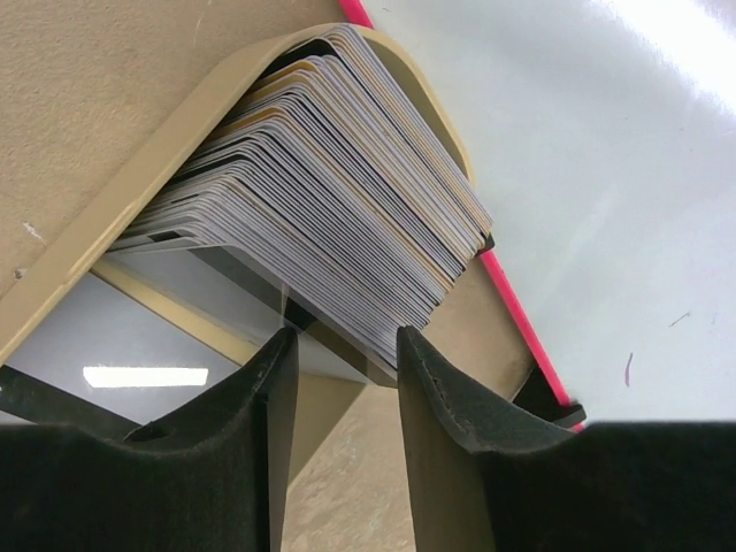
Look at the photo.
Operator: Please tell me whether the surface at x=225, y=106 or the surface at x=718, y=56 is farther from the camera.
[1] the surface at x=718, y=56 [2] the surface at x=225, y=106
Robot: 1
Operator: Please tell me whether the surface at x=428, y=407 or the surface at x=112, y=178 is farther from the camera.
[1] the surface at x=428, y=407 [2] the surface at x=112, y=178
Robot: 2
Operator: Please tell me whether the surface at x=216, y=319 or the surface at x=319, y=199 is farther from the camera.
[1] the surface at x=216, y=319 [2] the surface at x=319, y=199
Robot: 1
Operator: What depth would a depth sensor at the camera report for the surface at x=717, y=82?
[1] 36.0 cm [2] 3.9 cm [3] 8.2 cm [4] 17.2 cm
Robot: 4
Operator: What's the spatial distance between the surface at x=216, y=319 and the surface at x=319, y=199?
[1] 7.1 cm [2] 11.7 cm
Robot: 1
Operator: Now find how far the surface at x=428, y=407 is from the surface at x=718, y=56.
[1] 29.9 cm [2] 100.9 cm [3] 16.3 cm [4] 54.9 cm
Robot: 3
